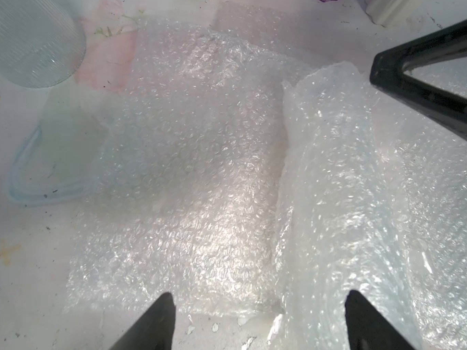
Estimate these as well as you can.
the flat sheet at pixel x=187, y=175 depth from viewpoint (mm) = 236
required lateral move for the flat sheet at pixel x=187, y=175 = left
